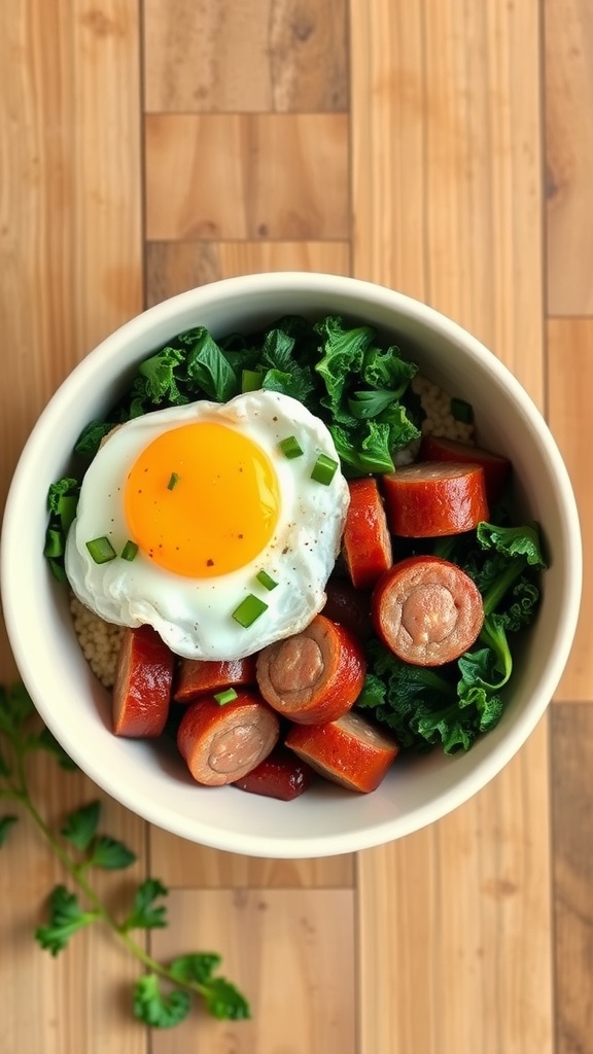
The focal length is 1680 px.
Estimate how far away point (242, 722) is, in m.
0.526
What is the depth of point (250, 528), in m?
0.509
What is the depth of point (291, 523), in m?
0.518
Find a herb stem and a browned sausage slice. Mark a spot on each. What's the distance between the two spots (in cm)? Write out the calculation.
Herb stem: pixel (89, 888), depth ≈ 59.4 cm
Browned sausage slice: pixel (312, 672), depth ≈ 51.4 cm
Gap in the image plane ≈ 11.4 cm
Depth gap = 59.4 - 51.4 = 8.0 cm
Distance = √(gap in the image plane² + depth gap²) = √(11.4² + 8.0²) = 13.9 cm
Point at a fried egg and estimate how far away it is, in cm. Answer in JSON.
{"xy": [211, 524], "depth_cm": 50.9}
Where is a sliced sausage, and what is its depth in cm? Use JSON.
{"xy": [141, 684], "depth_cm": 52.4}
